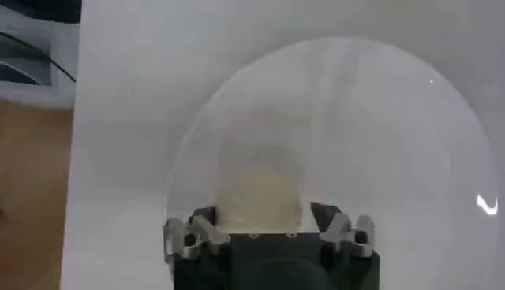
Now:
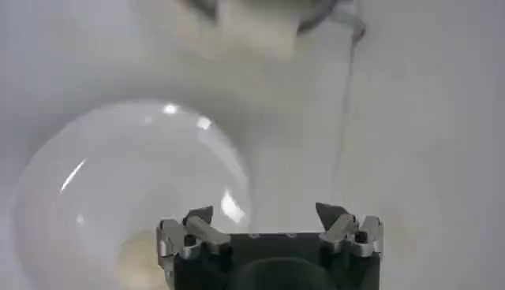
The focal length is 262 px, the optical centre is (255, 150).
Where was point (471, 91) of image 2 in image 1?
out of view
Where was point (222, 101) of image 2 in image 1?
[429, 50]
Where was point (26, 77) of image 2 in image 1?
[168, 36]
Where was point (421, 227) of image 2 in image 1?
out of view
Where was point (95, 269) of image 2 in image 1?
out of view
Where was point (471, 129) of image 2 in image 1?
out of view
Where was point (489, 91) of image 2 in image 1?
out of view
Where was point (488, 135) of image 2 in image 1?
out of view
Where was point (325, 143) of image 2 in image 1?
out of view
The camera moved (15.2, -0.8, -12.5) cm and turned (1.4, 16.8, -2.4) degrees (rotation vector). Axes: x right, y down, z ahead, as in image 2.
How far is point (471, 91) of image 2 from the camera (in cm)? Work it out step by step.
Same point in image 1: out of view, so can't triangulate
Depth by eye ≈ 66.4 cm
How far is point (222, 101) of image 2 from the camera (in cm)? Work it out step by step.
Same point in image 1: (429, 50)
Lens distortion: small
Without the rotation = (429, 50) rotated by (-1.4, -16.8, 2.4) degrees = (336, 75)
Shift in x = 336 − 222 = 114 px
Pixels from centre = 336 − 255 = 81 px
Depth = (focal length × move right − pixels from centre × move ahead) ÷ shift = (262 × 15.2 − 81 × (-12.5)) ÷ 114 = (3982.4 − (-1012.5)) ÷ 114 = 4994.9 ÷ 114 = 43.8 cm
